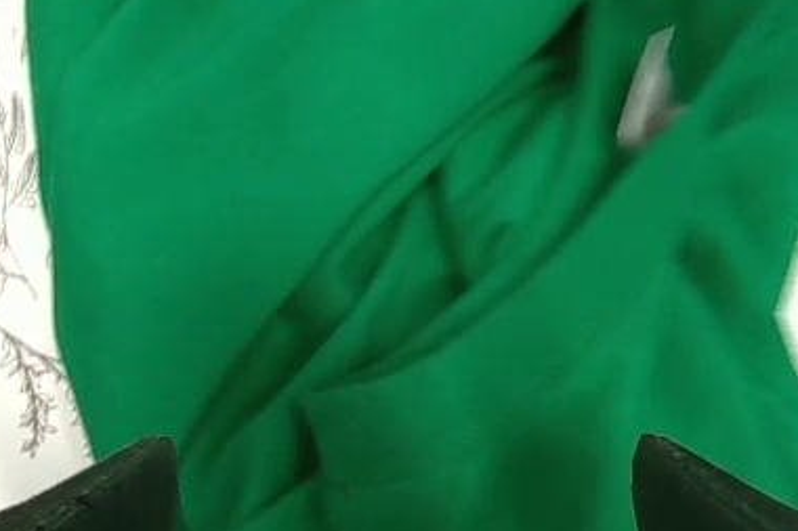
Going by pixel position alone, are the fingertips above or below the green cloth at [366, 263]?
below
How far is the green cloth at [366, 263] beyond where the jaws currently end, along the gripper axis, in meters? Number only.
0.054
